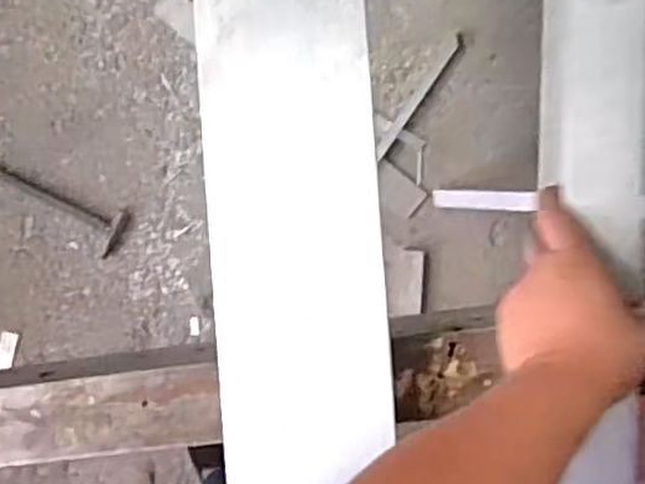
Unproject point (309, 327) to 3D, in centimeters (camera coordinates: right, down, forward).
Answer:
(-1.3, 7.1, 64.1)

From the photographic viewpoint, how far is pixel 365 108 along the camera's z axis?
605 millimetres

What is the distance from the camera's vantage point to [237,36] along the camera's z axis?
60.0 centimetres

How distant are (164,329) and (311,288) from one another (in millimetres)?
600

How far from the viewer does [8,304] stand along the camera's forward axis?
1196mm

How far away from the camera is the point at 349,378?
2.109 ft

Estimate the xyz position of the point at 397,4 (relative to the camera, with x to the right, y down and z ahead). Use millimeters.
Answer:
(113, -364, 1055)

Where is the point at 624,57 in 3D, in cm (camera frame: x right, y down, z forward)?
(20.2, -12.6, 47.9)

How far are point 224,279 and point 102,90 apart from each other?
0.615m

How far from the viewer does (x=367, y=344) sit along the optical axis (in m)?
0.634

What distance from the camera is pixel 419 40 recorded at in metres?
1.057

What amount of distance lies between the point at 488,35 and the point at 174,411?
688mm

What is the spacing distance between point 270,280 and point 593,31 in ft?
1.076

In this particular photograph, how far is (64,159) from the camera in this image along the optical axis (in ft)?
3.763

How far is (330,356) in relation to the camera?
64.2 centimetres

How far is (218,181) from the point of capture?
24.49 inches
